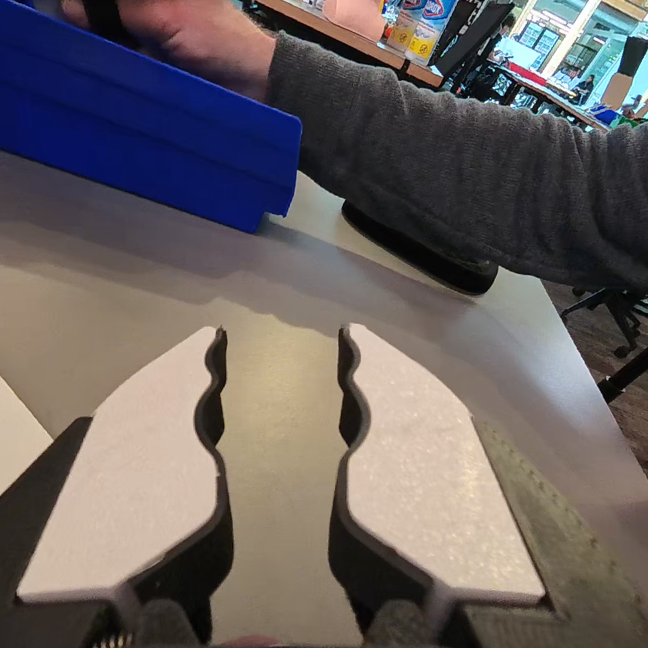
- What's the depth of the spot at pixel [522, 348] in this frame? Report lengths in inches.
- Depth: 17.4 inches.
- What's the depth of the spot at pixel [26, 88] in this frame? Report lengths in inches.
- Depth: 12.2 inches.
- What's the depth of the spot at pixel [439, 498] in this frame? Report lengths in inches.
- Depth: 2.9 inches.
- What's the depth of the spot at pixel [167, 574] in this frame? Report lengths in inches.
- Depth: 2.4 inches.
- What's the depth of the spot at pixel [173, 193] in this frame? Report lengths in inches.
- Depth: 14.5 inches.
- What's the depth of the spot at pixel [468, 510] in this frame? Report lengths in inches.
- Depth: 2.9 inches.
